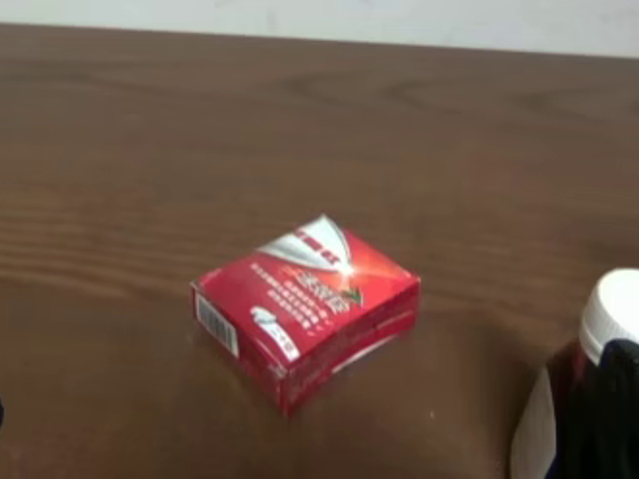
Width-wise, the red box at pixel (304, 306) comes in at 8.5 cm.
